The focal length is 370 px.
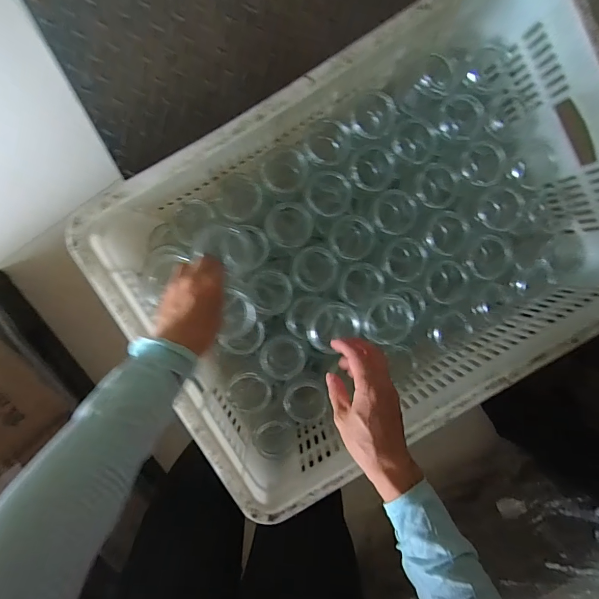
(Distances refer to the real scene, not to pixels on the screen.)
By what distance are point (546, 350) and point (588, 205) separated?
0.224m

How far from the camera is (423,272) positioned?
0.529 m

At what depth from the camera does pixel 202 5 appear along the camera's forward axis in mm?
673

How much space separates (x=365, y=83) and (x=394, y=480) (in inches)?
18.37

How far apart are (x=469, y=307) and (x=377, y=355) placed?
245 mm

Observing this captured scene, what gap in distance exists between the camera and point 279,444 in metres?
0.574

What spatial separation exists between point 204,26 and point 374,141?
455mm

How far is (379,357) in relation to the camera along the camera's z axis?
37.8 centimetres

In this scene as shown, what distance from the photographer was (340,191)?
55.8 centimetres

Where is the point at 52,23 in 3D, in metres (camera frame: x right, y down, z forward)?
(-0.442, -0.493, 0.655)

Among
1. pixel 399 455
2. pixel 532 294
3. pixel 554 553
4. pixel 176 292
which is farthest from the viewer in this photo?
pixel 554 553

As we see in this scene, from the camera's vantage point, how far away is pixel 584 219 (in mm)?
516

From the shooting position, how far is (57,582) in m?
0.198

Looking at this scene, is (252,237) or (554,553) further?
(554,553)

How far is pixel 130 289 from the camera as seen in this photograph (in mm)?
441

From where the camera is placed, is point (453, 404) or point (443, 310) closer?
point (453, 404)

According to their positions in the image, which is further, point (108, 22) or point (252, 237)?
point (108, 22)

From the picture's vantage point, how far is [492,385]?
1.422 ft

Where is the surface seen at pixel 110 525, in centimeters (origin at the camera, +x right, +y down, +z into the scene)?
(-12.5, 14.9, 24.1)

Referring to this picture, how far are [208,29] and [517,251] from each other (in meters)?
0.676

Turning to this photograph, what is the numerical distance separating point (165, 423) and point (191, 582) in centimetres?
25.4

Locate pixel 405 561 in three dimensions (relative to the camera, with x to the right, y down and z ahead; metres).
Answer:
(0.090, 0.223, 0.311)

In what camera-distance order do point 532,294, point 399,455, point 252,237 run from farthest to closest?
point 532,294, point 252,237, point 399,455
